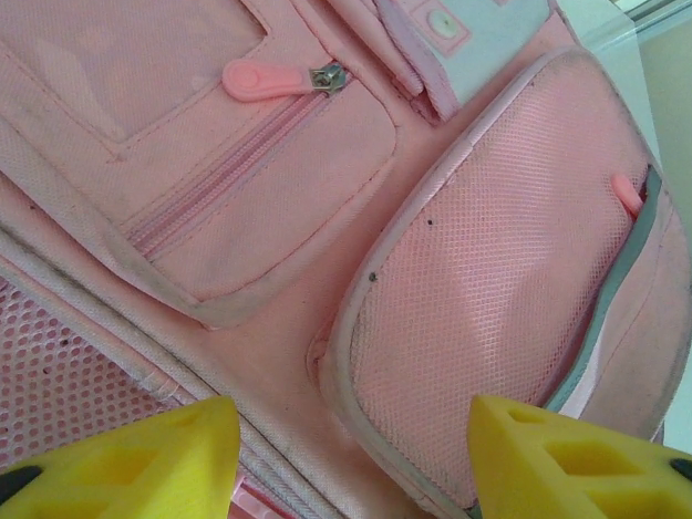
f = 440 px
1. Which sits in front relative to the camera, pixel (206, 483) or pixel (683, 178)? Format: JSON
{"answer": "pixel (206, 483)"}
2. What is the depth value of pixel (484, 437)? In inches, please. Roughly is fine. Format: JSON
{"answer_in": 3}
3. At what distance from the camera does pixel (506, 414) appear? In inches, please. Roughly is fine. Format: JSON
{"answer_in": 3}
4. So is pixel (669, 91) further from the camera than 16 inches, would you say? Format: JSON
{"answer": true}
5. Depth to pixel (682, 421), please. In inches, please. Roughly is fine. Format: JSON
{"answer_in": 19}
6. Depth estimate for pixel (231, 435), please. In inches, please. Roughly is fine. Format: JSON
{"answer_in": 4}
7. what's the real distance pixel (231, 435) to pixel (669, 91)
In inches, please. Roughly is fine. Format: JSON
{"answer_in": 31}
